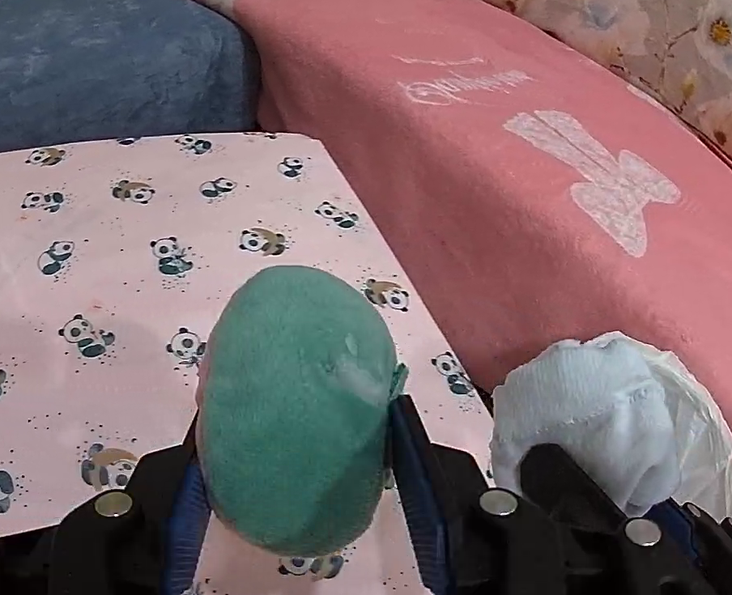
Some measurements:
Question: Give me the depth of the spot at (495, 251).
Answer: 0.516 metres.

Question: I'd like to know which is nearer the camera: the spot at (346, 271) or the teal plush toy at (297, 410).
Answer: The teal plush toy at (297, 410).

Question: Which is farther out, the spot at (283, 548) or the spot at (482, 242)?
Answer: The spot at (482, 242).

